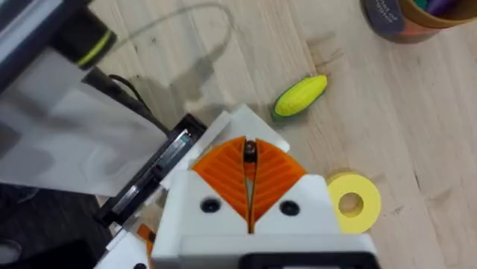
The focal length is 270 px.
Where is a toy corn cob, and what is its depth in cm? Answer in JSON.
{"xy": [299, 96], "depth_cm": 35.5}
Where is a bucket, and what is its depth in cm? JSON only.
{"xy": [406, 19], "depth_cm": 31.5}
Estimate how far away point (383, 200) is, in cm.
40.5
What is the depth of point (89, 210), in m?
1.233
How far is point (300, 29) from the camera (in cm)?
37.9
